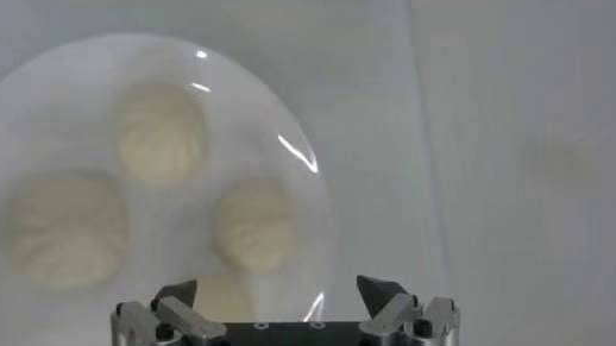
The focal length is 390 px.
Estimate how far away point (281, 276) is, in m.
0.366
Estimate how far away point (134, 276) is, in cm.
30.0
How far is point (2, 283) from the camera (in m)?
0.250
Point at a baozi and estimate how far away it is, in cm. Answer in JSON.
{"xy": [256, 222], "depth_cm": 36.2}
